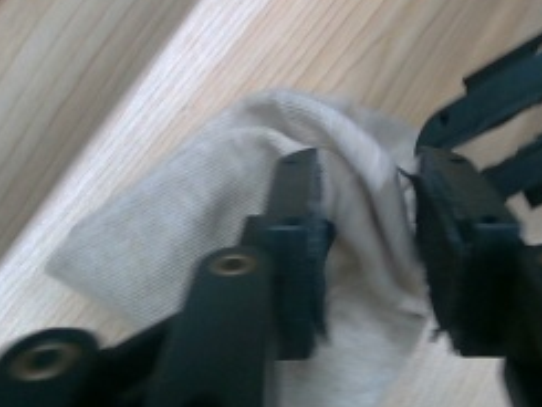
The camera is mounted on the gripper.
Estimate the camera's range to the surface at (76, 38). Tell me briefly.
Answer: Along the camera's viewing axis, the surface at (76, 38) is 5.9 inches out.
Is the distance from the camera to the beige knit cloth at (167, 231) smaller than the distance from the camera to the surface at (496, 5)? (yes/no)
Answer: Yes.
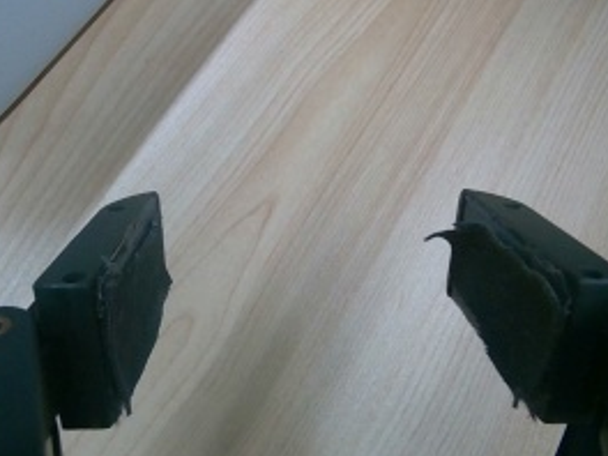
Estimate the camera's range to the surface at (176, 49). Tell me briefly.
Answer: Along the camera's viewing axis, the surface at (176, 49) is 7.5 inches out.
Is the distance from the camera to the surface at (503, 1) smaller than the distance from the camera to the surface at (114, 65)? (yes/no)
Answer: No.
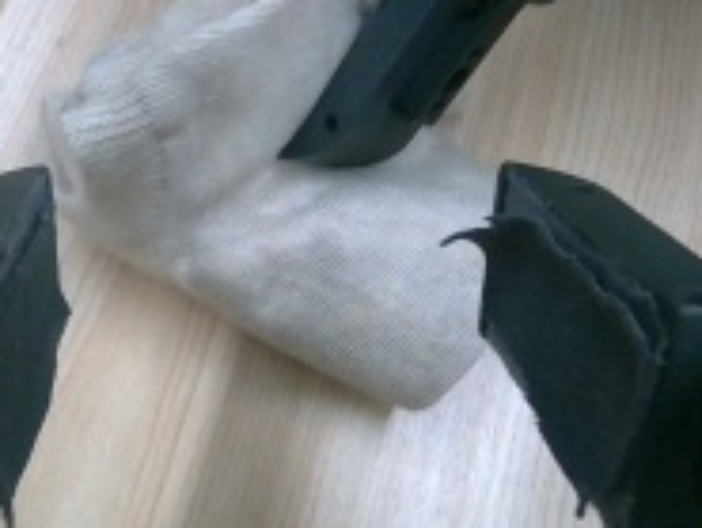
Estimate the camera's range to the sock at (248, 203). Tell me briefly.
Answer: Along the camera's viewing axis, the sock at (248, 203) is 5.4 inches out.
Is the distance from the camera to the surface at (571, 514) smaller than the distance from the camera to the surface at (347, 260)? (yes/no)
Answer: No.
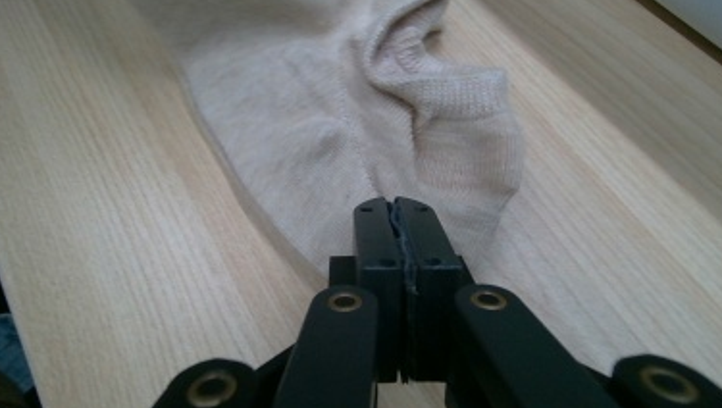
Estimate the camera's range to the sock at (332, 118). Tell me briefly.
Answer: Along the camera's viewing axis, the sock at (332, 118) is 4.7 inches out.
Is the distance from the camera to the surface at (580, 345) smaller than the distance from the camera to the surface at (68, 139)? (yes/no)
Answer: Yes.
